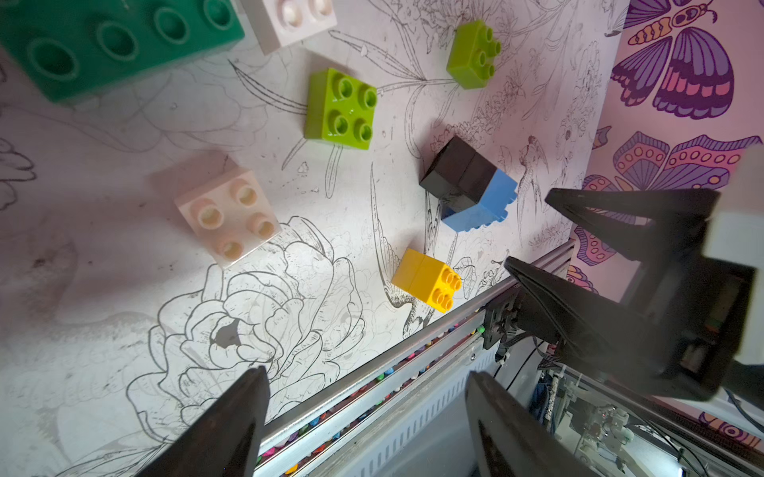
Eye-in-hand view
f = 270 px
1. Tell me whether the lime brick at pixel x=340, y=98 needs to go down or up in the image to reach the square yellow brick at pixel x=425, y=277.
down
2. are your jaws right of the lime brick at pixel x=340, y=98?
yes
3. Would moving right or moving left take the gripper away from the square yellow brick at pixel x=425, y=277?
left
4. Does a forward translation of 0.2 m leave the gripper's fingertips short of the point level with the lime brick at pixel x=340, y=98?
no
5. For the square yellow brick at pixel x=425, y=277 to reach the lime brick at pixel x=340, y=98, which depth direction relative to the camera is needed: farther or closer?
closer
